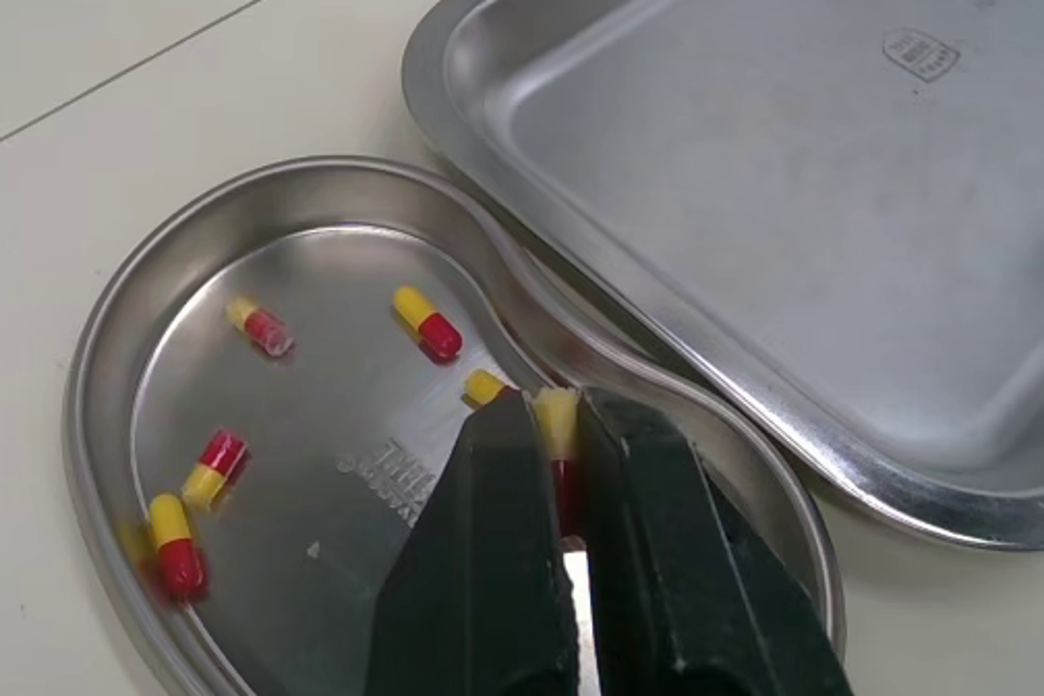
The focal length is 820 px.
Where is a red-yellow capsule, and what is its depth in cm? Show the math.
Position in the image: (168, 525)
Opposite edges: (162, 496), (191, 600)
Size in the image = √((191 − 162)² + (600 − 496)²) = 108 px
True size ≈ 2.4 cm
Depth = focal length × true size / size in the image = 820 × 2.4 / 108 = 18.2 cm
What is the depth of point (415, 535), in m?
0.073
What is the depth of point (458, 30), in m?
0.233
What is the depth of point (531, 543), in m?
0.067
